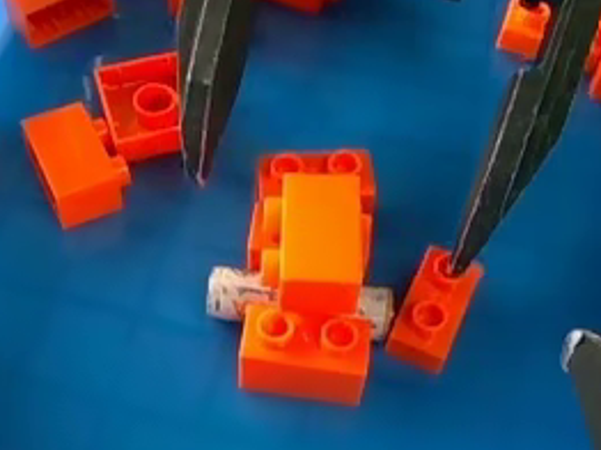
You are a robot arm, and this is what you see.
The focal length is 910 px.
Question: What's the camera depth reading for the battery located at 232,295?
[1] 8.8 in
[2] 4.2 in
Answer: [1] 8.8 in

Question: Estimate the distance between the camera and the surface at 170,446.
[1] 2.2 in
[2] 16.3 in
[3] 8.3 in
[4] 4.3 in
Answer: [3] 8.3 in

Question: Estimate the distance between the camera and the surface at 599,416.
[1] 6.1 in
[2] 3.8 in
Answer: [2] 3.8 in

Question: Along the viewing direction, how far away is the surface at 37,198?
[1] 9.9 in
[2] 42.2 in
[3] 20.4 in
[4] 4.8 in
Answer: [1] 9.9 in

